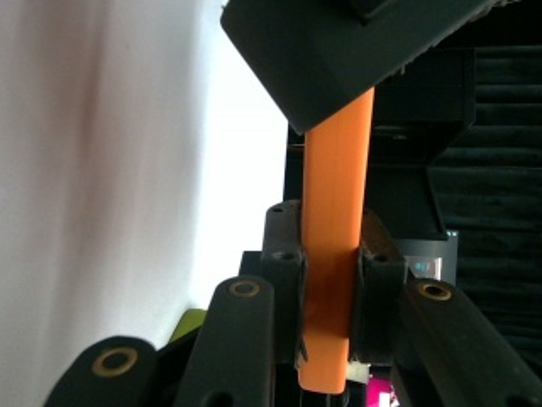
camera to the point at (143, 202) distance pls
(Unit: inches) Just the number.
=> 5.9
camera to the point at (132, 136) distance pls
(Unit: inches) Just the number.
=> 5.5
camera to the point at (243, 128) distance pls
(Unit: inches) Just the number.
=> 11.1
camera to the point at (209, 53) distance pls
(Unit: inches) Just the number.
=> 8.3
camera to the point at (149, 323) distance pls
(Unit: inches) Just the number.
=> 6.3
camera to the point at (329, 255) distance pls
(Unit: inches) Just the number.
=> 3.1
